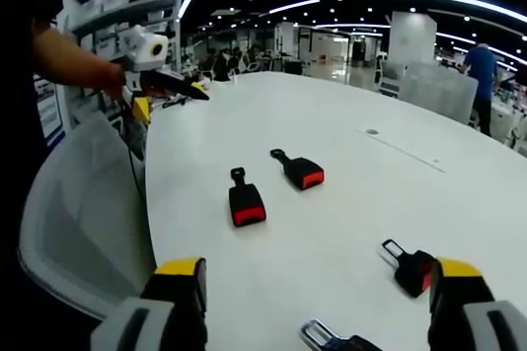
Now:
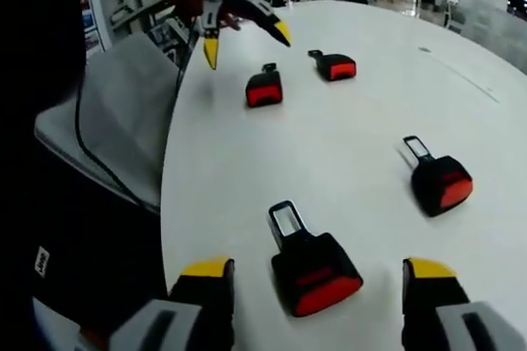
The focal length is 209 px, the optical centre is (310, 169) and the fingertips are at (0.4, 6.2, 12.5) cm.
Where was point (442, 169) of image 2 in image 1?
[418, 264]
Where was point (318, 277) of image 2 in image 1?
out of view
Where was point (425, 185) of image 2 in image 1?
[407, 278]
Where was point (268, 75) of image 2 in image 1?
[246, 191]
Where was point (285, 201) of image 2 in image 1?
[311, 321]
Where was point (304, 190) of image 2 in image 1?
[318, 304]
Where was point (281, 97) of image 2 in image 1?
[265, 215]
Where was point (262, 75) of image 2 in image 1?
[239, 190]
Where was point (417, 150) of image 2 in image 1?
[395, 251]
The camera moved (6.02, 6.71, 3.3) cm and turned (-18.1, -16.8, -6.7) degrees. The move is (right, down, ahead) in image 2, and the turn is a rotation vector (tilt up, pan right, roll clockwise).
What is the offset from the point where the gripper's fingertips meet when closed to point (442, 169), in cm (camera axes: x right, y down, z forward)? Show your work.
Same point in image 1: (418, 264)
Lens distortion: too large to triangulate
Depth by eye ≈ 15.4 cm
Right of the camera ≈ 11.4 cm
Down from the camera ≈ 0.0 cm
Offset = (right, down, depth) − fingertips = (11.4, 0.0, 15.4) − (0.4, 6.2, 12.5) = (11.0, -6.2, 2.9) cm
Between the fingers? no
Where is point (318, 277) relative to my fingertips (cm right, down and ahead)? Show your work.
Same point in image 1: out of view, so can't triangulate
Depth by eye ≈ 11.0 cm
Right of the camera ≈ 0.5 cm
Down from the camera ≈ 6.3 cm
Offset = (right, down, depth) − fingertips = (0.5, 6.3, 11.0) − (0.4, 6.2, 12.5) = (0.1, 0.1, -1.5) cm
Between the fingers? yes
